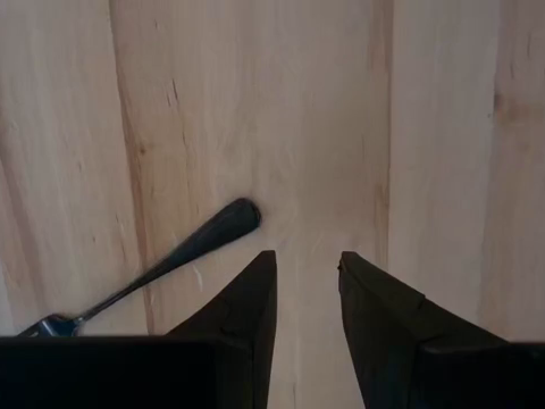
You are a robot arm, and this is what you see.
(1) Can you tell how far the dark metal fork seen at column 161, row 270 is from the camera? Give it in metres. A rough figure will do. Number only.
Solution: 0.21
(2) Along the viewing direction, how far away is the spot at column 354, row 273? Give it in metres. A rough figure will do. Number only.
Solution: 0.09
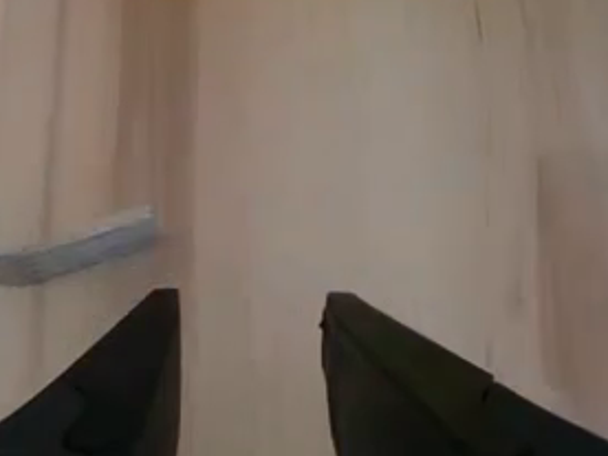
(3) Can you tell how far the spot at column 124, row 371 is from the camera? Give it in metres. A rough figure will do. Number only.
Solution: 0.07
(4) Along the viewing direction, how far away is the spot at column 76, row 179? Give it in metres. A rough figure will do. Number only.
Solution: 0.24
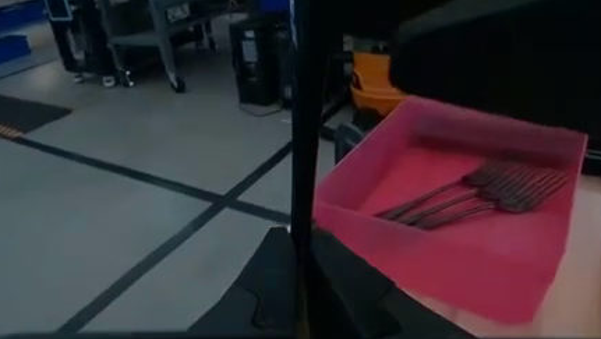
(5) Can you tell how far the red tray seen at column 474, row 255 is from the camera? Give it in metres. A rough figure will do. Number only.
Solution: 0.32
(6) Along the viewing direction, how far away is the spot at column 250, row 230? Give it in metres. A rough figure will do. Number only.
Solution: 1.85
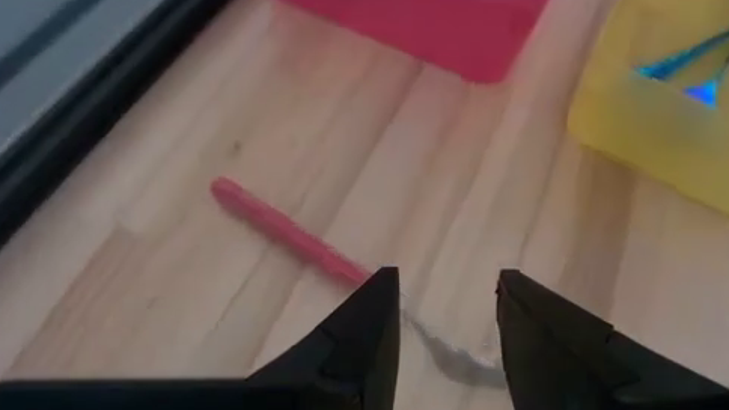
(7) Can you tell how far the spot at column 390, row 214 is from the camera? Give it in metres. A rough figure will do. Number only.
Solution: 0.25
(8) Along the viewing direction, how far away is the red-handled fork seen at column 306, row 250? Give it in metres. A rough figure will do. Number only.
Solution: 0.23
